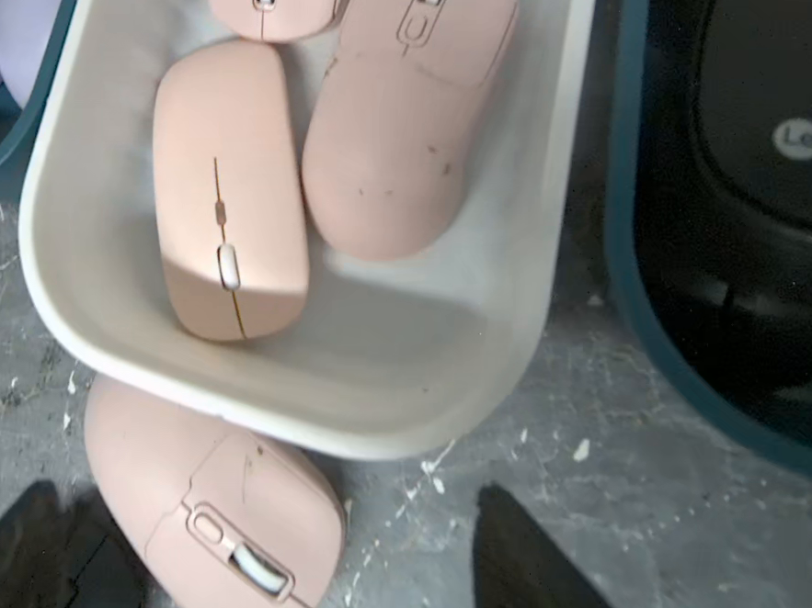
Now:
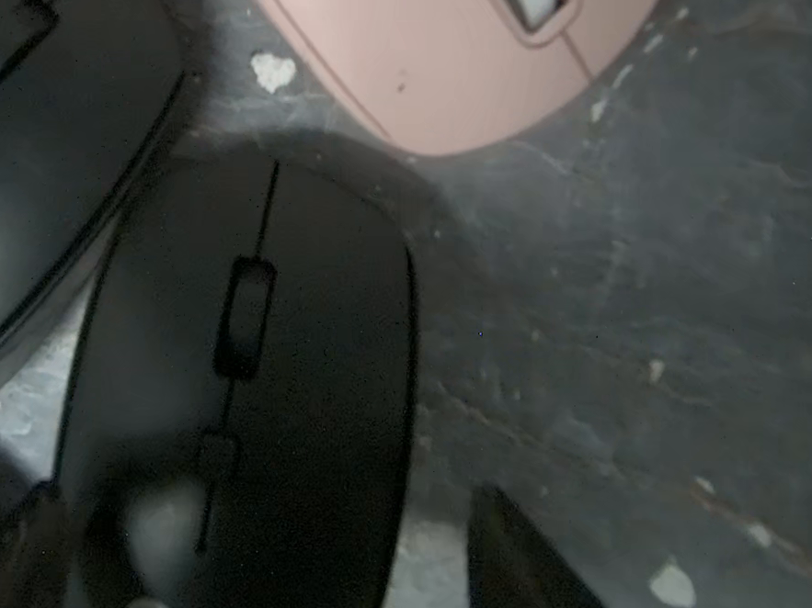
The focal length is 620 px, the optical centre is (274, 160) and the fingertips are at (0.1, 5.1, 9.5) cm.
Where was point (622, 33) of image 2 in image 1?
[322, 586]
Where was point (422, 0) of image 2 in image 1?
[222, 594]
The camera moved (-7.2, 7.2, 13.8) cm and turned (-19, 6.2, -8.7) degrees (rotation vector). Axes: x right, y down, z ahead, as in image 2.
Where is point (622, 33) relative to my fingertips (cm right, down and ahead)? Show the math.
Match in image 1: (322, 586)
Lens distortion: small
With the camera's turn undone = (322, 586) rotated by (19, -6.2, 8.7) degrees = (211, 330)
Disparity in x = 211 - 622 = -411 px
Pixels from centre = 211 - 274 = -63 px
Depth = (focal length * move right - pixels from centre * move ahead) / disparity = (620 * (-7.2) - (-63) * 13.8) / (-411) = (-4464 - (-869.4)) / (-411) = -3594.6 / (-411) = 8.7 cm
Right of the camera = (x - centre x) * depth / focal length = (622 - 274) * 8.7 / 620 = 4.9 cm
Down from the camera = (y - centre y) * depth / focal length = (33 - 160) * 8.7 / 620 = -1.8 cm
Offset = (right, down, depth) - fingertips = (4.9, -1.8, 8.7) - (0.1, 5.1, 9.5) = (4.8, -6.9, -0.8) cm
Would the fingertips close on that exact spot? no
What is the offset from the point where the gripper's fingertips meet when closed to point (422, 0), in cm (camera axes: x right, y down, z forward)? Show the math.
Match in image 1: (222, 594)
Lens distortion: small, but non-square pixels can throw off triangulation
Estimated depth ~ 8.2 cm
Right of the camera = (x - centre x) * depth / focal length = (422 - 274) * 8.2 / 620 = 2.0 cm
Down from the camera = (y - centre y) * depth / focal length = (0 - 160) * 8.2 / 620 = -2.1 cm
Offset = (right, down, depth) - fingertips = (2.0, -2.1, 8.2) - (0.1, 5.1, 9.5) = (1.9, -7.2, -1.3) cm
Would the fingertips close on that exact spot? no
